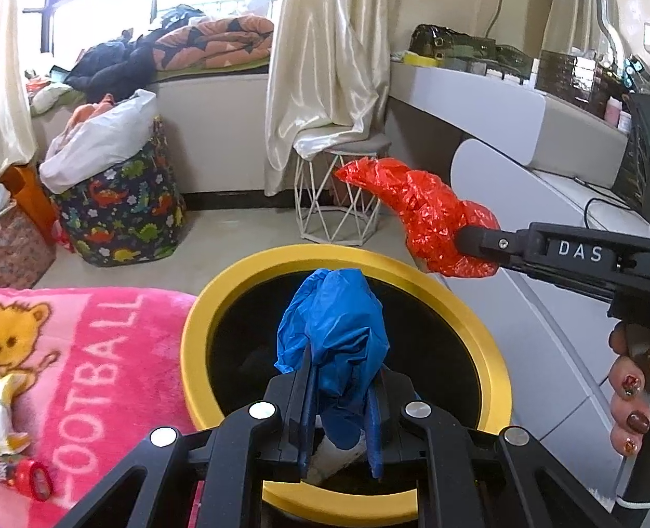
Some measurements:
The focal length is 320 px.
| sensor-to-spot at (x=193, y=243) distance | 125.7 cm |
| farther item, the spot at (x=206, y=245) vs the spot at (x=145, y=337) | The spot at (x=206, y=245) |
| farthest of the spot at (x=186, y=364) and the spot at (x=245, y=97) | The spot at (x=245, y=97) |
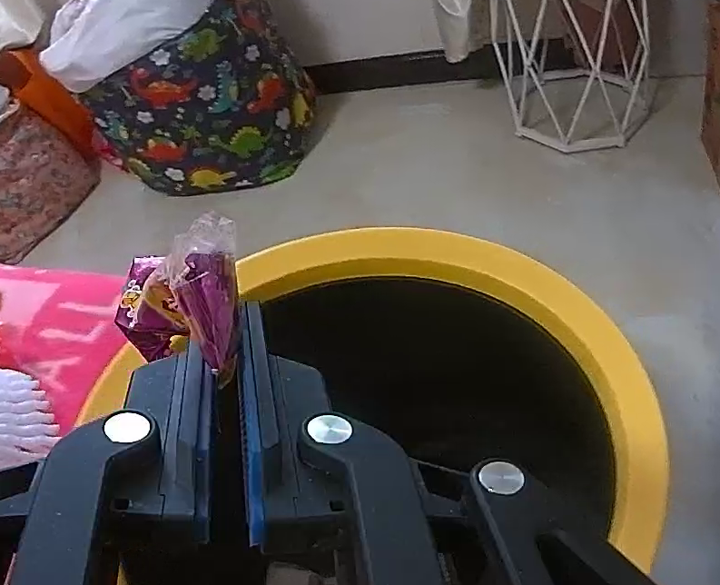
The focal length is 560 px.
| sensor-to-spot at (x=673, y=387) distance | 73.1 cm |
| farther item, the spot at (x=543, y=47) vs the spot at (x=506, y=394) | The spot at (x=543, y=47) |
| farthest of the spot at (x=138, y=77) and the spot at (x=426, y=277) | The spot at (x=138, y=77) |
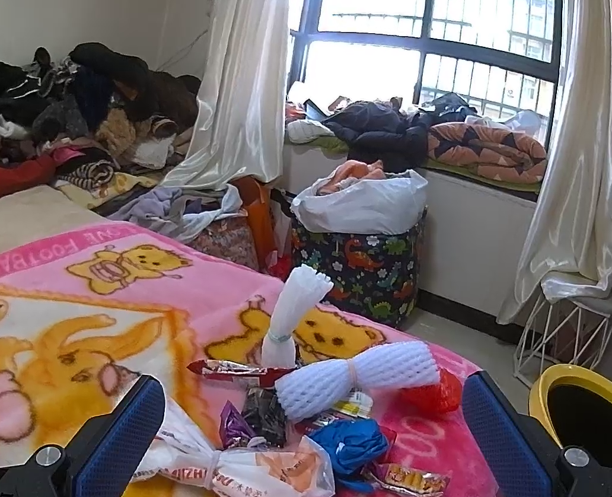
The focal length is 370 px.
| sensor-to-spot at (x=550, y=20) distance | 157.8 cm |
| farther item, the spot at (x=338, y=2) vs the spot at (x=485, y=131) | The spot at (x=338, y=2) |
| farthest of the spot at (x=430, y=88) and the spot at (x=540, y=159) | The spot at (x=430, y=88) |
